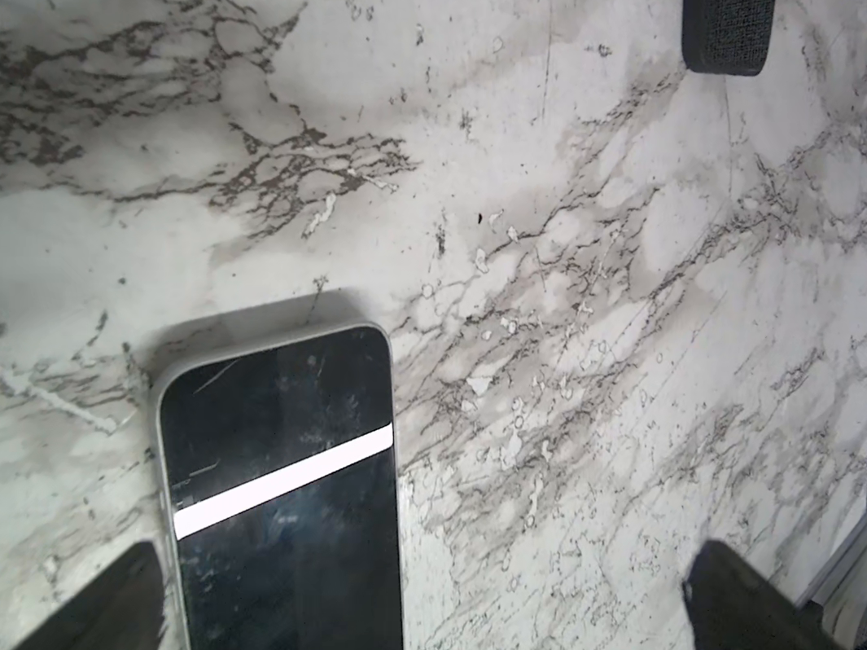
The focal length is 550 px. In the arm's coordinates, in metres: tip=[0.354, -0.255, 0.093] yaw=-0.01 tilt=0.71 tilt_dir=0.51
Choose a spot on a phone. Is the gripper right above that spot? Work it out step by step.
Phone: at (272, 415)
Going straight down, the gripper lands at: (253, 426)
Error right in the image: about 0.005 m
Error up in the image: about 0.001 m
Image right, in the arm's axes = (cos(yaw), sin(yaw)) = (cos(-0.01), sin(-0.01)) = (1.000, -0.010)
Image up, in the arm's axes = (-sin(yaw), cos(yaw)) = (0.010, 1.000)
Move = error right * image right + error up * image up = 0.005 * (1.000, -0.010) + 0.001 * (0.010, 1.000) = (0.005, 0.001) m
New position = tip + move = (0.354, -0.255) + (0.005, 0.001) = (0.359, -0.254) m
Length of the move = sqrt(0.005^2 + 0.001^2) = 0.005 m
Lined up (within 0.02 m)? 0.005 < 0.02, so yes
